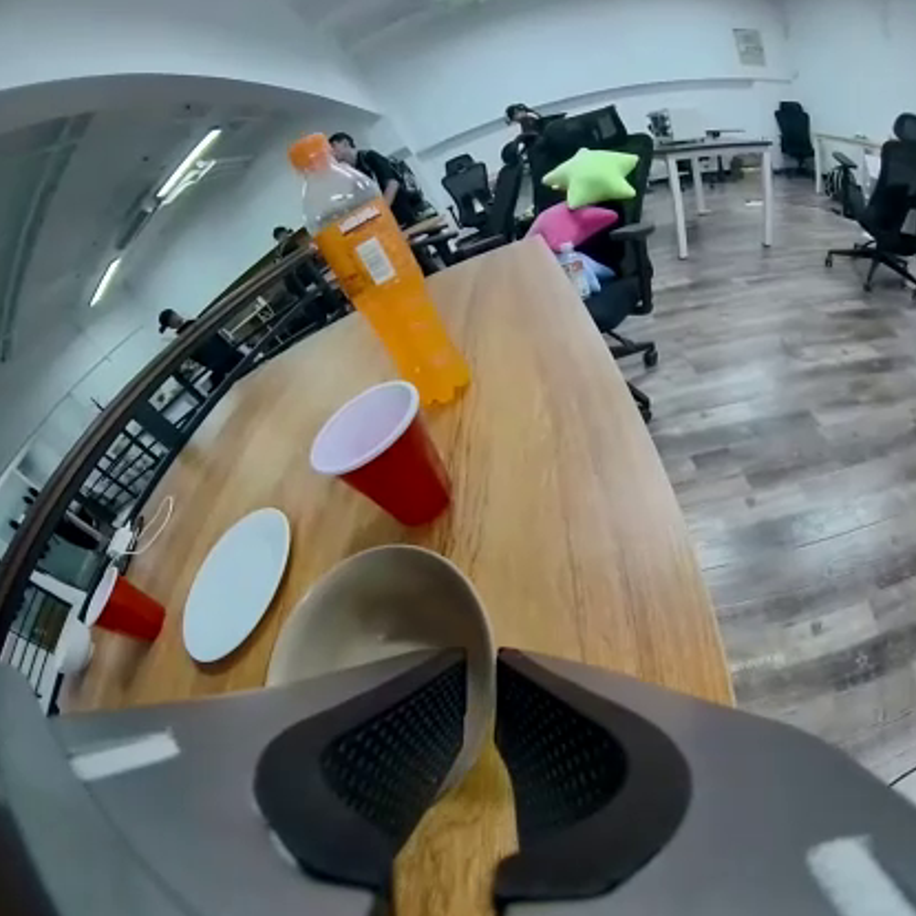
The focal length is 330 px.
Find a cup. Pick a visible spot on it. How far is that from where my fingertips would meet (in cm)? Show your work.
Where the fingertips would meet: at (458, 650), depth ≈ 10.7 cm
Cup: at (389, 464), depth ≈ 17.7 cm
Forward = object depth - fingertip depth = 17.7 - 10.7 = 7.0 cm
Right of the fingertips ≈ -4.1 cm
Down from the fingertips ≈ -6.9 cm
Total distance = √(forward² + right² + down²) = √(7.0² + (-4.1)² + (-6.9)²) = 10.6 cm
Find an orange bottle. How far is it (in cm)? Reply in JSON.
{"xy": [356, 232], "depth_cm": 19.3}
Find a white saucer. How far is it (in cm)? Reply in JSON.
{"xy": [243, 570], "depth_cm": 27.6}
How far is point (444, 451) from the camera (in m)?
0.271
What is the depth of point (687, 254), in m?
1.949
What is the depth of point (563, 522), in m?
0.189
